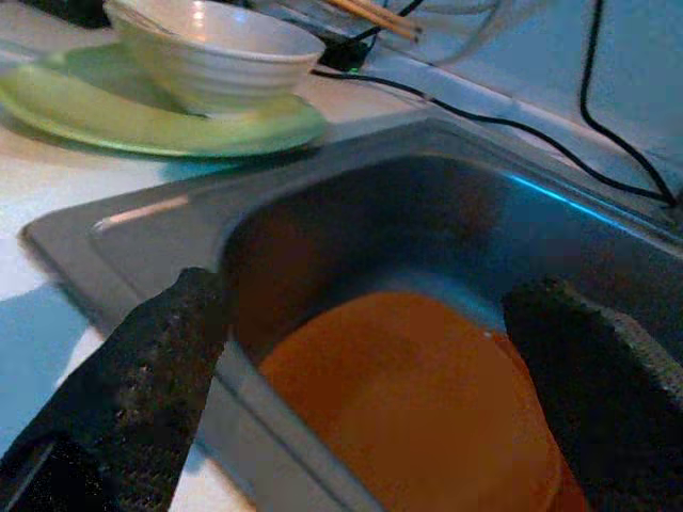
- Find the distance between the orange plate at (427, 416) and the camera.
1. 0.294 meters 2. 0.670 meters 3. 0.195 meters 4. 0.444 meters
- 1.
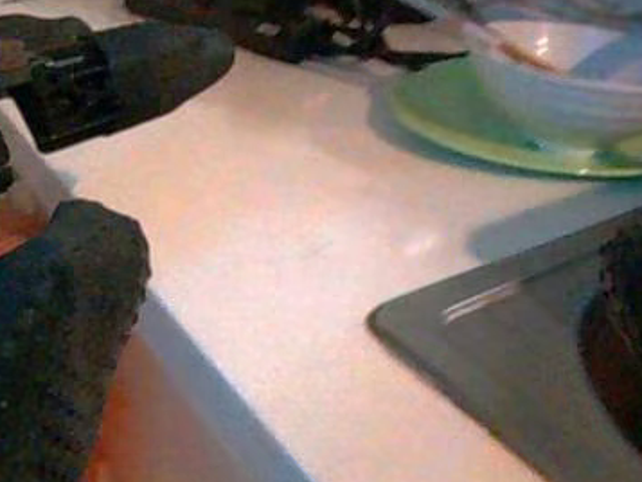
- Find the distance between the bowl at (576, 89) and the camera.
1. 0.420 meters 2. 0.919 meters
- 1.
